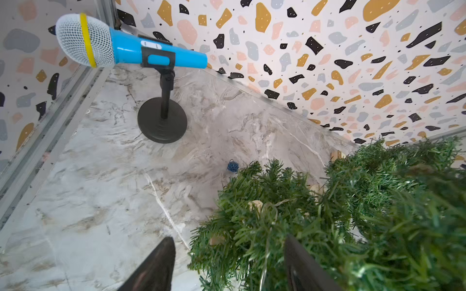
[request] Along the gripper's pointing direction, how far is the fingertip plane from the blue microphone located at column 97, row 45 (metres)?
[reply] About 0.157 metres, forward only.
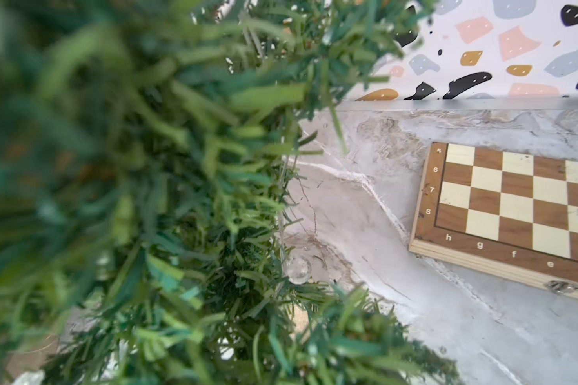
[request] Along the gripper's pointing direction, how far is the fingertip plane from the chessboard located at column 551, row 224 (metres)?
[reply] About 0.149 metres, forward only.
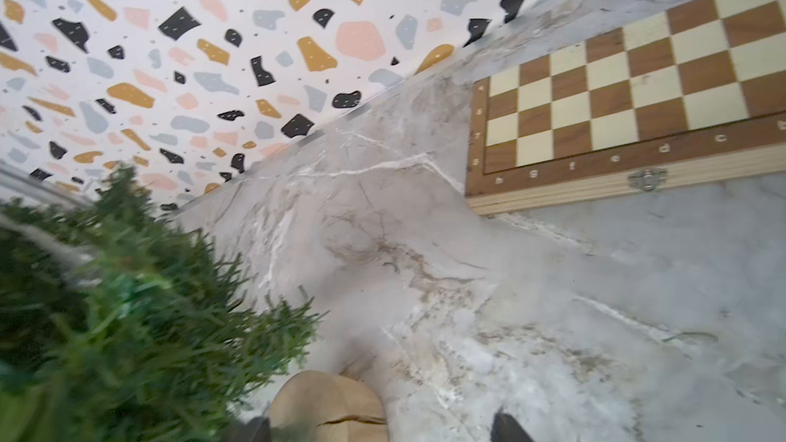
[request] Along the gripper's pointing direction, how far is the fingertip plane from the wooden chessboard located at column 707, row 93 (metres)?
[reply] About 0.169 metres, forward only.
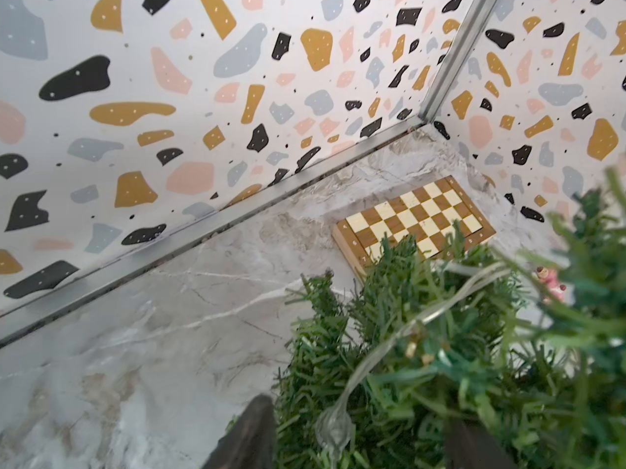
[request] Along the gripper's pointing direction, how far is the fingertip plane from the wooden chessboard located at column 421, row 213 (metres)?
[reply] About 0.400 metres, forward only.
